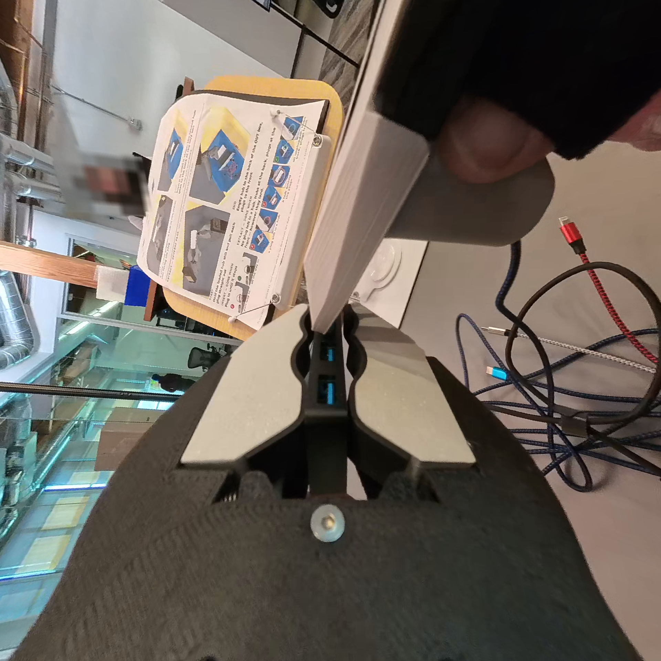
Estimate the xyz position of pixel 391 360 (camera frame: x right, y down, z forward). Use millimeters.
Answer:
(20, 10, 91)

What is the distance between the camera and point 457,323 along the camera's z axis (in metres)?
0.314

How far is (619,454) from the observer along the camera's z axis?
7.23 inches

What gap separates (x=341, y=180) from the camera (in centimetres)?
6.5

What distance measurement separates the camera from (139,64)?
332.7 centimetres

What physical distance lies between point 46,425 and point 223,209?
19.446ft

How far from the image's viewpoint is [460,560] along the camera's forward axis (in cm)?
4.5

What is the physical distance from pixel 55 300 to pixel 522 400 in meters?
4.524

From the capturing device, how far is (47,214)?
2.999 m

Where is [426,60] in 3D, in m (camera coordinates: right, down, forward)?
(0.016, -0.046, 0.047)

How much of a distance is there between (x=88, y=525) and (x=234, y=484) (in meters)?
0.026

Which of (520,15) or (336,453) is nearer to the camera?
(520,15)

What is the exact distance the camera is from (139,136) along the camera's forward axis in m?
3.524

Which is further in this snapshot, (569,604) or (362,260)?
(362,260)

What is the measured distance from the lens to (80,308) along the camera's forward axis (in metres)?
3.816

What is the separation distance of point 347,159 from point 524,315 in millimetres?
236

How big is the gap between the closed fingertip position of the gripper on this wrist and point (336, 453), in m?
0.082

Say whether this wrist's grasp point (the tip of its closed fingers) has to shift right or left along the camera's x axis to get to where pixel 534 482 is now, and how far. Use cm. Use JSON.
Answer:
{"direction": "right", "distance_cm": 4.3}

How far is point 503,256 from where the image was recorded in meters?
0.281

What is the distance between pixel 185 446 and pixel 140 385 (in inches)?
231.01

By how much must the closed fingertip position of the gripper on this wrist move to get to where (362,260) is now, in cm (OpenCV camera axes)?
(0.9, -0.9, -6.7)

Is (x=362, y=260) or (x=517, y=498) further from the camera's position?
(x=362, y=260)

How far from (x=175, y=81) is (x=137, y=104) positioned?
559 mm

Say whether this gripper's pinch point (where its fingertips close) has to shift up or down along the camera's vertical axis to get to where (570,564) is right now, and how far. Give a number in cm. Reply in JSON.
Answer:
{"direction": "down", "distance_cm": 5.0}

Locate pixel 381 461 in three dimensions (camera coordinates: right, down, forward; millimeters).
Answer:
(12, 32, 68)
